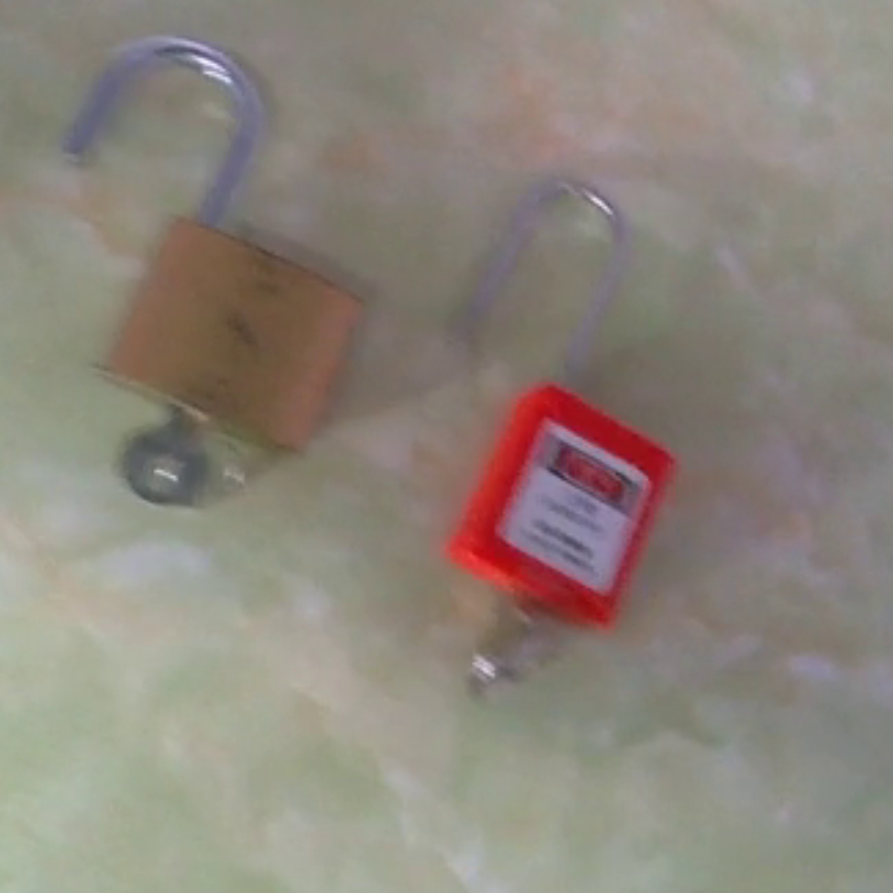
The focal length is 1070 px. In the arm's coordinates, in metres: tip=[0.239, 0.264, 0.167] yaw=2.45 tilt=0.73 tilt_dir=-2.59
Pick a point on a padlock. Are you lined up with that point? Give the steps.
Padlock: pixel (234, 336)
Where the gripper would land if lowered vertically: (283, 650)
Offset right in the image ≈ -0.014 m
Offset up in the image ≈ 0.067 m
Image right, in the arm's axes = (cos(yaw), sin(yaw)) = (cos(2.45), sin(2.45)) = (-0.770, 0.638)
Image up, in the arm's axes = (-sin(yaw), cos(yaw)) = (-0.638, -0.770)
Move = offset right × image right + offset up × image up = -0.014 × (-0.770, 0.638) + 0.067 × (-0.638, -0.770) = (-0.032, -0.061) m
Target = tip + move = (0.239, 0.264) + (-0.032, -0.061) = (0.207, 0.203) m
Length of the move = √((-0.032)² + (-0.061)²) = 0.069 m
Lined up (within 0.02 m)? 0.069 ≥ 0.02, so no
